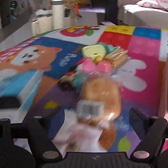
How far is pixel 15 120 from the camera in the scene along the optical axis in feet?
0.523

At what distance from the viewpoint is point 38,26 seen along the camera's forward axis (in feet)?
2.478

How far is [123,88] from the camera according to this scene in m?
0.292

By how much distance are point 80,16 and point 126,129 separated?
47.39 inches

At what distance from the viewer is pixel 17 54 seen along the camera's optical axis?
40.5cm

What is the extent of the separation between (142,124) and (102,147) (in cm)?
11.4

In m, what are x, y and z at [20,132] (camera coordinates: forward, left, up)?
(0.082, 0.038, -0.029)

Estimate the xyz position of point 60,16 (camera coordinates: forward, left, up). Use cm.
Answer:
(74.1, 12.7, 35.0)

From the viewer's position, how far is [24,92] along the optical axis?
18.3 centimetres

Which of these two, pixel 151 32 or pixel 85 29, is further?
pixel 85 29

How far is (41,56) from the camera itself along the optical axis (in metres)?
0.390

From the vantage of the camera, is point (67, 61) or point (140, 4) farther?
point (140, 4)

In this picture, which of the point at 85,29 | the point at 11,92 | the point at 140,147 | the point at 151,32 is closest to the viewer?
the point at 140,147

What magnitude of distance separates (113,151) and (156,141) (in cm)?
14.0

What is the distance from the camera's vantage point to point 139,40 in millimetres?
444

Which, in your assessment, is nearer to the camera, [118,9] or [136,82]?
[136,82]

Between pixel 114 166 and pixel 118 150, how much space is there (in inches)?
6.02

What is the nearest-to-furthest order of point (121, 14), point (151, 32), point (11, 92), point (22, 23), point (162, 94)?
point (11, 92)
point (162, 94)
point (151, 32)
point (121, 14)
point (22, 23)

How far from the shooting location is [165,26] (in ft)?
3.329

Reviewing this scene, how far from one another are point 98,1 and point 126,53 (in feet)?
12.948

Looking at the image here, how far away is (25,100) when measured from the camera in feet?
0.599

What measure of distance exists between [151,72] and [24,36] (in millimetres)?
793

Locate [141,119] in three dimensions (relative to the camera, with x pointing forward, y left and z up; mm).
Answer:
(97, -39, -25)
